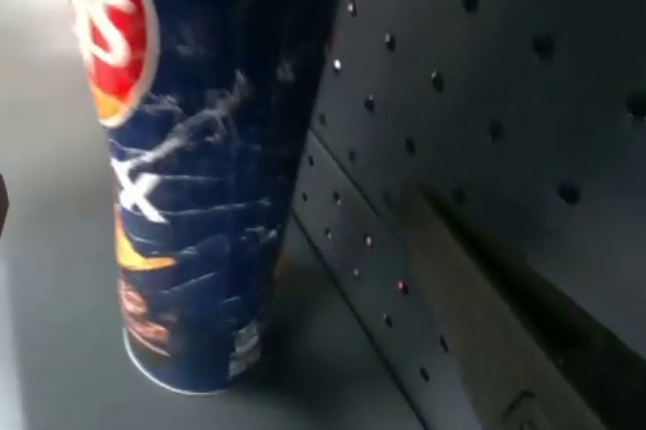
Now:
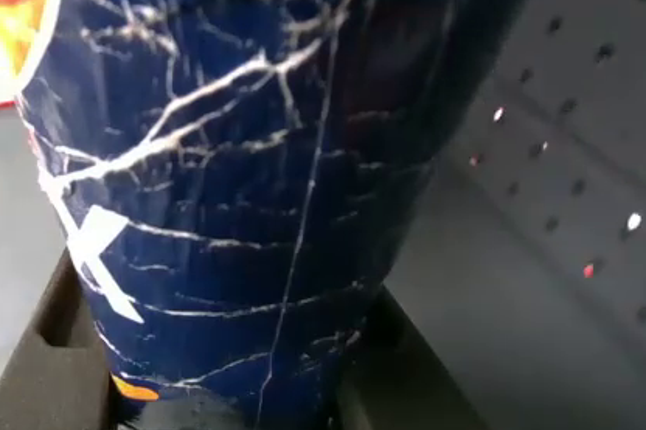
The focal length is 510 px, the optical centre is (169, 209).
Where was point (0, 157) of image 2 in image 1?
out of view
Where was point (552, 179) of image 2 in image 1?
[305, 156]
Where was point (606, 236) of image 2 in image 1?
[334, 206]
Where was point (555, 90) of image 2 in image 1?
hidden
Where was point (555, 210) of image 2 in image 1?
[309, 185]
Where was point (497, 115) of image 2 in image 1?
hidden
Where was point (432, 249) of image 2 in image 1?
hidden
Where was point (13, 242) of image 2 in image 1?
out of view
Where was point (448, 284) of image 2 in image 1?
hidden
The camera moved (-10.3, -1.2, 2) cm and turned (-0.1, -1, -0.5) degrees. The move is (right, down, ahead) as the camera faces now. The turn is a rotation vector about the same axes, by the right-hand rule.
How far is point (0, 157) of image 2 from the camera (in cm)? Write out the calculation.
In image 1: out of view, so can't triangulate
Depth ≈ 32.9 cm
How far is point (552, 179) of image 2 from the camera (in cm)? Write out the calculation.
In image 1: (305, 156)
Lens distortion: small
Without the rotation = (305, 156) rotated by (0.1, 1, 0.5) degrees = (315, 156)
Parallax in x = 315 - 552 = -237 px
Pixels from centre = 315 - 169 = 146 px
Depth = (focal length × move right - pixels from centre × move ahead) / parallax = (510 × (-10.3) - 146 × 2) / (-237) = (-5253 - 292) / (-237) = -5545 / (-237) = 23.4 cm
